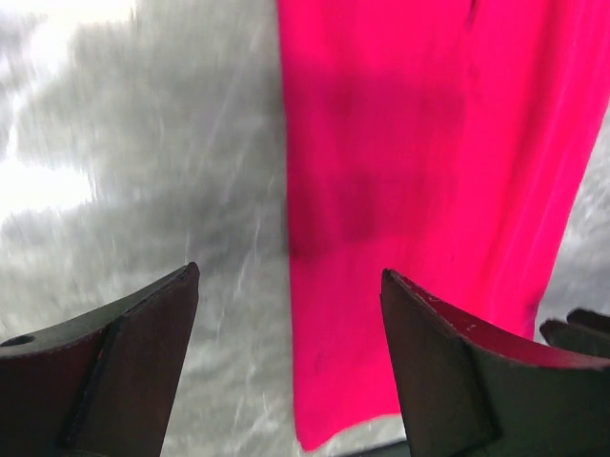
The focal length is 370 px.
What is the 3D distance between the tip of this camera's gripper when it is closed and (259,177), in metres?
0.05

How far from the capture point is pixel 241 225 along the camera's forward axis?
0.596ft

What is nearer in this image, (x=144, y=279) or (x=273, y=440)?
(x=144, y=279)

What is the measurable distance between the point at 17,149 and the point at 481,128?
216 mm

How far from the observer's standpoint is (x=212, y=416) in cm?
22.4

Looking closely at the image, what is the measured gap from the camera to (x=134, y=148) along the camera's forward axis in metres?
0.15

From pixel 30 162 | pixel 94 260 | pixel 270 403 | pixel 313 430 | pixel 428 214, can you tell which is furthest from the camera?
pixel 313 430

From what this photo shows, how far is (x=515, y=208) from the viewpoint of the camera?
0.769 feet

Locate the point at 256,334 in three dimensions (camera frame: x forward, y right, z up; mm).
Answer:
(210, -26, -59)

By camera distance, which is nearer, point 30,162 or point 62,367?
point 62,367

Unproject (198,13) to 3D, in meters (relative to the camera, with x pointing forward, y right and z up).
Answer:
(0.142, -0.040, 0.083)

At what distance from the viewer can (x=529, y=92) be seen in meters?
0.20

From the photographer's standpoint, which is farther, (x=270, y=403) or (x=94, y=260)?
(x=270, y=403)

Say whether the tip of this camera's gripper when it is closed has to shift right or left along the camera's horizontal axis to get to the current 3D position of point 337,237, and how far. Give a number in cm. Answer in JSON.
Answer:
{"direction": "right", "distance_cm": 2.4}

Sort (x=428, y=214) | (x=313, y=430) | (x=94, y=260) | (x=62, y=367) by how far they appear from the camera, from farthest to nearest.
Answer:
(x=313, y=430) > (x=428, y=214) > (x=94, y=260) > (x=62, y=367)

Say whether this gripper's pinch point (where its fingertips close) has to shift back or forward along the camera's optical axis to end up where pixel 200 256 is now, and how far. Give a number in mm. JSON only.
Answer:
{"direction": "forward", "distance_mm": 31}

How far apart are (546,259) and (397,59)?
190 mm

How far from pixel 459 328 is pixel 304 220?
114 millimetres

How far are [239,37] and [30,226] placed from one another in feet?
0.38

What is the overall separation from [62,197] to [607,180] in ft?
1.09

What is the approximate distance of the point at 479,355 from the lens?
0.07m

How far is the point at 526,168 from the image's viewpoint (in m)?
0.23

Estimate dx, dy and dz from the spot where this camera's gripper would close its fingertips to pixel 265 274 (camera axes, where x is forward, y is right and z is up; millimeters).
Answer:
(48, -14, -5)

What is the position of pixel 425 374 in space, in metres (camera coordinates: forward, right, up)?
(0.095, 0.031, -0.037)

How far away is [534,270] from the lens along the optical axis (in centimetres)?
26.6

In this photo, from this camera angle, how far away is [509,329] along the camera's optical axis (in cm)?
28.1
